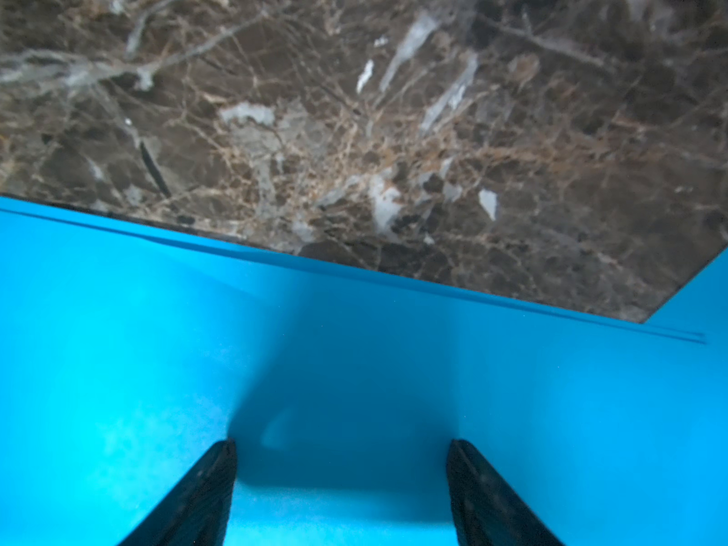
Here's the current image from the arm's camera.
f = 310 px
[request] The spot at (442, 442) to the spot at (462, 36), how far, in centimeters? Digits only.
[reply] 11.1
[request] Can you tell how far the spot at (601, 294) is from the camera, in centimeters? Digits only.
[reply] 9.8
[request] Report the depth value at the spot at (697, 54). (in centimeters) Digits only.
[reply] 9.6
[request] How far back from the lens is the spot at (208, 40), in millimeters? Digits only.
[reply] 85
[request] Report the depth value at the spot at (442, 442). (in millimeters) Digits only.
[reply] 95
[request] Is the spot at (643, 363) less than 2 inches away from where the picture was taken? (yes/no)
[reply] No
